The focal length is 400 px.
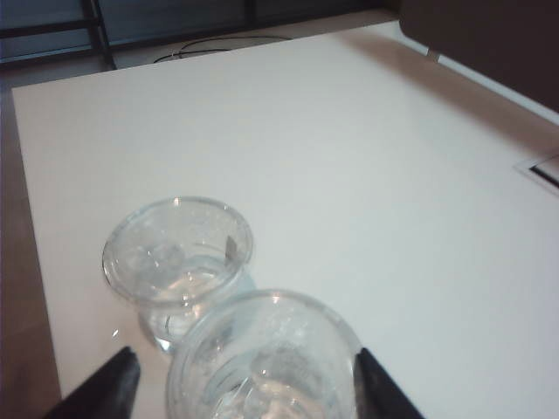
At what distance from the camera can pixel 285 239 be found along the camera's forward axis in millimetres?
415

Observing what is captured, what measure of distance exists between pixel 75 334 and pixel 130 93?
425mm

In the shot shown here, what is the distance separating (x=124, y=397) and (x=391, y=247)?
349 millimetres

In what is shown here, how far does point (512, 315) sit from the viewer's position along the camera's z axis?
1.171ft

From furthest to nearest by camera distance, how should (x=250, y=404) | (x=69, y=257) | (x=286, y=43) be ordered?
(x=286, y=43)
(x=69, y=257)
(x=250, y=404)

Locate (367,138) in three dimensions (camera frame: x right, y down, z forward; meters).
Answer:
(0.118, -0.099, 0.564)

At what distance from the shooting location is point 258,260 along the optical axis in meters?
0.394

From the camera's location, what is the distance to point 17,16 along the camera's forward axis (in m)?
2.054

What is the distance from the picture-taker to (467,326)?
347 millimetres

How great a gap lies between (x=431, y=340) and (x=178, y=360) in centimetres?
23.0

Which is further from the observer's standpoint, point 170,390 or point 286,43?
point 286,43

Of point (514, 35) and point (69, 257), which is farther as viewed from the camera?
point (514, 35)

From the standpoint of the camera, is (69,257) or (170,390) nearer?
(170,390)

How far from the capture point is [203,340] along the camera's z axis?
19.8 cm

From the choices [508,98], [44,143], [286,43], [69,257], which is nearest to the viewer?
[69,257]

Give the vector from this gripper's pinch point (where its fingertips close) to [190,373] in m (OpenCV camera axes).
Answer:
(-0.035, 0.040, 0.092)

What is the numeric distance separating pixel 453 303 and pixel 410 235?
0.087 m

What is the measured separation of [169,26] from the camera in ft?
8.428

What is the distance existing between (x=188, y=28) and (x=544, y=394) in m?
2.808

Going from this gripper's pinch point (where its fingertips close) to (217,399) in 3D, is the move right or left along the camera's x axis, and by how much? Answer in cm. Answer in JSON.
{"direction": "left", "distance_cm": 2.2}

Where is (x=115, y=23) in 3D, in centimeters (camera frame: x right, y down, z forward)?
(-101.8, -111.8, 240.9)

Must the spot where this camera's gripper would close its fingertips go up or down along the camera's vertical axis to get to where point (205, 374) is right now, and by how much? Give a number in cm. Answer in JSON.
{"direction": "down", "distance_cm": 4.1}

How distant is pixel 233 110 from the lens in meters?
0.608

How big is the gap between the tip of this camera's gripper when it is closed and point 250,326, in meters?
0.112

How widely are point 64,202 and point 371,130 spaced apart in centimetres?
41.0

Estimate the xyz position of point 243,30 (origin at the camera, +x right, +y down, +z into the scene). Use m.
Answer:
(-0.291, -1.259, 2.817)

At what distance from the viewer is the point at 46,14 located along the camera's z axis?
2.112 metres
